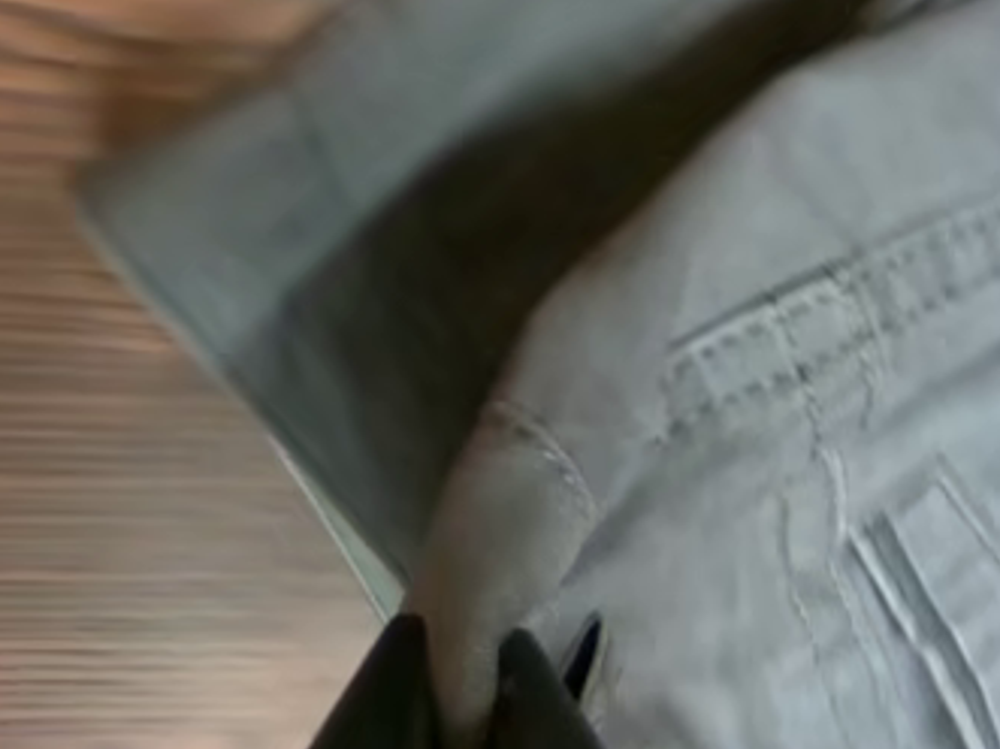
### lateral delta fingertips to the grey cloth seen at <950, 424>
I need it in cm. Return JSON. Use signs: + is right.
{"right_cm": 11.0}

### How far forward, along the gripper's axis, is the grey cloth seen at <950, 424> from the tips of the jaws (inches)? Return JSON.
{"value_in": 4.6}

